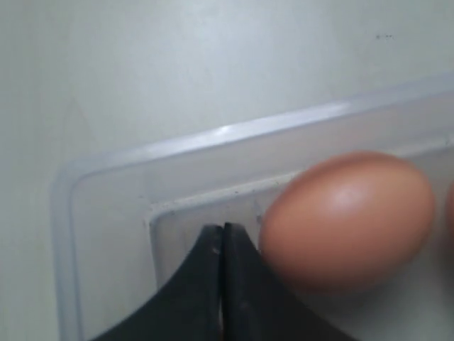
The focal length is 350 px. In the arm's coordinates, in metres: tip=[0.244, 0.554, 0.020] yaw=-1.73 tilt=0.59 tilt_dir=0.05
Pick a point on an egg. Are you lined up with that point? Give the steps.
Egg: pixel (347, 220)
Spot straight below the gripper: (232, 245)
Gap right in the image ~ 0.038 m
Gap up in the image ~ 0.010 m
Image right, in the arm's axes = (cos(yaw), sin(yaw)) = (cos(-1.73), sin(-1.73)) = (-0.159, -0.987)
Image up, in the arm's axes = (-sin(yaw), cos(yaw)) = (0.987, -0.159)
Move = gap right * image right + gap up * image up = 0.038 * (-0.159, -0.987) + 0.010 * (0.987, -0.159) = (0.004, -0.039) m
New position = tip + move = (0.244, 0.554) + (0.004, -0.039) = (0.248, 0.515) m
Distance to move = sqrt(0.004**2 + (-0.039)**2) = 0.039 m
Lined up (within 0.02 m)? 0.039 >= 0.02, so no
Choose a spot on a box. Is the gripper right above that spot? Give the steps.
Box: pixel (213, 135)
Spot straight below the gripper: (232, 245)
Gap right in the image ~ -0.009 m
Gap up in the image ~ 0.049 m
Image right, in the arm's axes = (cos(yaw), sin(yaw)) = (cos(-1.73), sin(-1.73)) = (-0.159, -0.987)
Image up, in the arm's axes = (-sin(yaw), cos(yaw)) = (0.987, -0.159)
Move = gap right * image right + gap up * image up = -0.009 * (-0.159, -0.987) + 0.049 * (0.987, -0.159) = (0.050, 0.001) m
New position = tip + move = (0.244, 0.554) + (0.050, 0.001) = (0.294, 0.555) m
Distance to move = sqrt(0.050**2 + 0.001**2) = 0.050 m
Lined up (within 0.02 m)? 0.050 >= 0.02, so no
